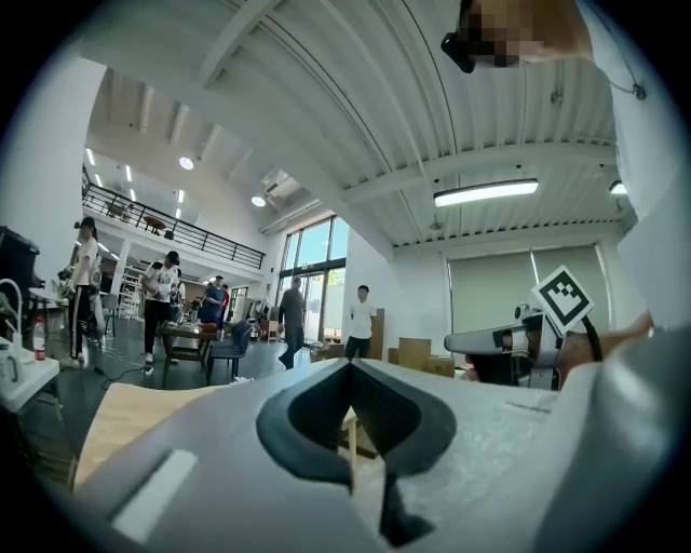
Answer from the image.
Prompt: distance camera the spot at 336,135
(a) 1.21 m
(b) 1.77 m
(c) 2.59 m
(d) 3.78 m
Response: a

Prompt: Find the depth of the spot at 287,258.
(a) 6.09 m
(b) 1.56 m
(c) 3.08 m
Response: a

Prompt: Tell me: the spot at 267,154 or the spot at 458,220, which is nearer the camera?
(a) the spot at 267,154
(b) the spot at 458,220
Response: a

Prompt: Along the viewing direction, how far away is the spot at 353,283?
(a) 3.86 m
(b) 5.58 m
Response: a

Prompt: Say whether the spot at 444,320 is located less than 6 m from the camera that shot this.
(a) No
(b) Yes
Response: b

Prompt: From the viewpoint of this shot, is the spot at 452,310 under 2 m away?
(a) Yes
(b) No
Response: b

